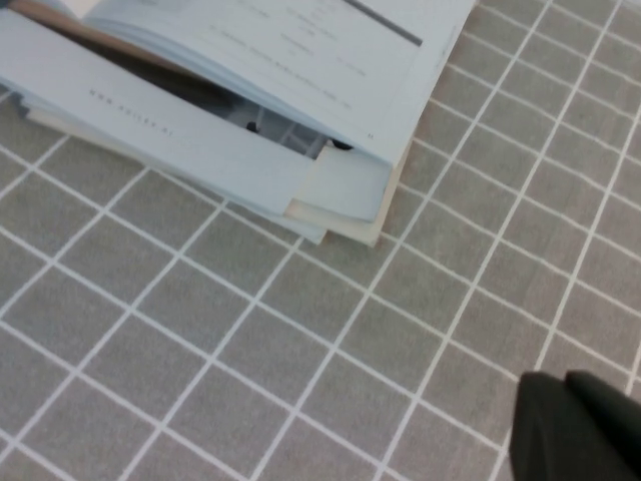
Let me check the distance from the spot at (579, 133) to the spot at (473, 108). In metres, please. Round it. roughly 0.07 m
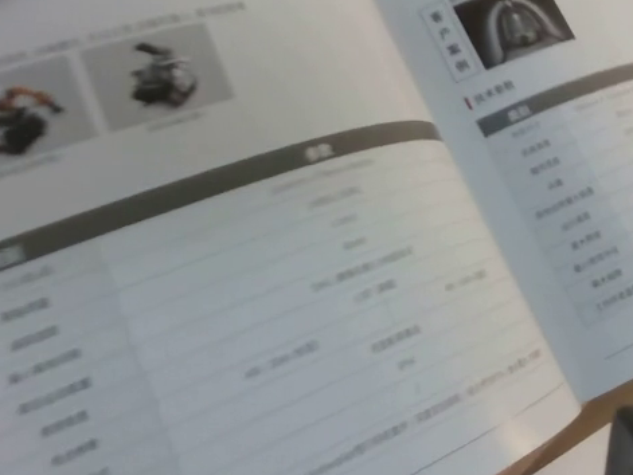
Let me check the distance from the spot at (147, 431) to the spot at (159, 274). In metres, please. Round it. roughly 0.05 m
